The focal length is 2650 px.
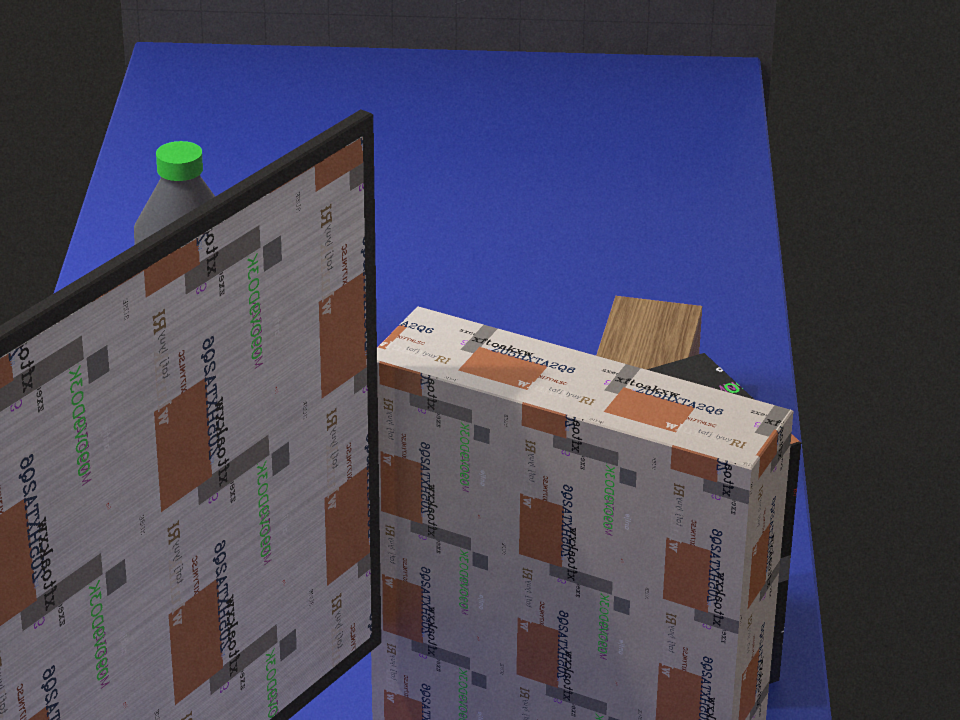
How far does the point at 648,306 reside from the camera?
1783 mm

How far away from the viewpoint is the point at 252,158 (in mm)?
2107

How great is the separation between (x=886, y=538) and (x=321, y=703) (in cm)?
175.9

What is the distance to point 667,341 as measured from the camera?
5.733 feet

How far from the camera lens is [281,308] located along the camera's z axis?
1258 mm

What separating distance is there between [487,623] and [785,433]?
204 millimetres

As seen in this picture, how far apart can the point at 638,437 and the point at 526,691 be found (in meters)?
0.194

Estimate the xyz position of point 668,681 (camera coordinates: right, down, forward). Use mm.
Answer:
(98, 167, 1375)

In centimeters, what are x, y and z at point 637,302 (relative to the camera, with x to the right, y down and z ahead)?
(10.6, -3.9, 178.8)

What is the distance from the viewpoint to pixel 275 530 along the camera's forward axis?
1320 millimetres

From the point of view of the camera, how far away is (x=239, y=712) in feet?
4.429

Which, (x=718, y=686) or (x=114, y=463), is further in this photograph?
(x=718, y=686)

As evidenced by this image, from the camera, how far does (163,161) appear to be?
171.9 centimetres

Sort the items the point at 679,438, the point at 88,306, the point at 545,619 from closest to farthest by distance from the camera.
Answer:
1. the point at 88,306
2. the point at 679,438
3. the point at 545,619

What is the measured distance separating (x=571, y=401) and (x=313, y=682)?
214 millimetres

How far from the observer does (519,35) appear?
88.95 inches

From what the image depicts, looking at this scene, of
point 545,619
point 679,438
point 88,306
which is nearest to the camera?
point 88,306

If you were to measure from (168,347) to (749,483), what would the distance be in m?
0.293

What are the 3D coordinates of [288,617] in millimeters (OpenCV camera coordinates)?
(-98, 132, 1358)

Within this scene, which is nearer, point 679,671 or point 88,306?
point 88,306

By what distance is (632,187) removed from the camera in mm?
2073

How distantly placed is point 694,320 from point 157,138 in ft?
1.849
